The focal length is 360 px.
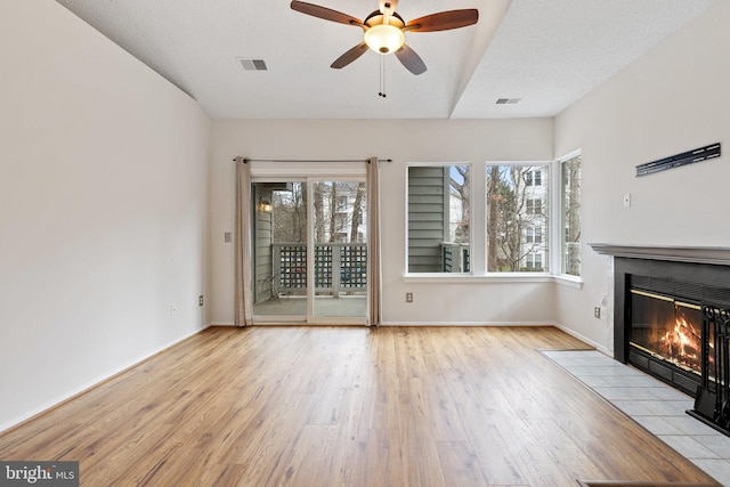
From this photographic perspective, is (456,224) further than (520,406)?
Yes

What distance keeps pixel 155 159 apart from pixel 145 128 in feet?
1.05

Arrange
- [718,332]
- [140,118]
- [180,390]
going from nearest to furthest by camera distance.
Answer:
1. [718,332]
2. [180,390]
3. [140,118]

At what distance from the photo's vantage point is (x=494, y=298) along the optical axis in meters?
4.89

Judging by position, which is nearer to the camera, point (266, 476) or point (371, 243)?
point (266, 476)

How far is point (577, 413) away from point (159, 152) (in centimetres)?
442

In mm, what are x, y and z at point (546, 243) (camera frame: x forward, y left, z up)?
(4965, -2508, 0)

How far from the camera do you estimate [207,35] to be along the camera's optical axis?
352cm

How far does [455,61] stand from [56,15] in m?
3.42

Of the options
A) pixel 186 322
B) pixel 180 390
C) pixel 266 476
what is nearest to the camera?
pixel 266 476

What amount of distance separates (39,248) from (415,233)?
3.94 meters

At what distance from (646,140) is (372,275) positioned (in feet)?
10.5

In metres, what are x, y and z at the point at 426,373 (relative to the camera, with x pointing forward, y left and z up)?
(3.19, -0.54, -1.15)

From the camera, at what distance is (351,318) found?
5.02 metres

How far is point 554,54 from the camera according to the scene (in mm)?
3168

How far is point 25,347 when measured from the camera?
2361 mm

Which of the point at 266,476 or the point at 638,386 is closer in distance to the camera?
the point at 266,476

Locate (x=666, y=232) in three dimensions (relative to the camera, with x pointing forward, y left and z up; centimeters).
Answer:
(292, -245, 9)

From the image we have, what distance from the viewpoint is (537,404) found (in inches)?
102

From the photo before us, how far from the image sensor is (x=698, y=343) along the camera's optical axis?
2.67 meters

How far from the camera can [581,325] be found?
423 centimetres

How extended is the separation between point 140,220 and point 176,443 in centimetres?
227

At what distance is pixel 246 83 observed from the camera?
167 inches
